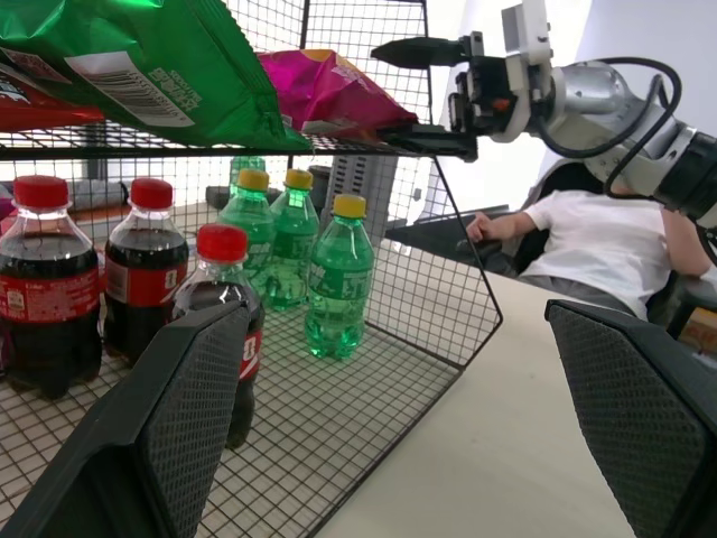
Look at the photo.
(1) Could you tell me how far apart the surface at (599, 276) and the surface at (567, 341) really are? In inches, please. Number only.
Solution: 52.3
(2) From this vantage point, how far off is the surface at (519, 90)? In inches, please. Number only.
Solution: 13.0
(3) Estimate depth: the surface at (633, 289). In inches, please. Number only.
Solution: 48.4
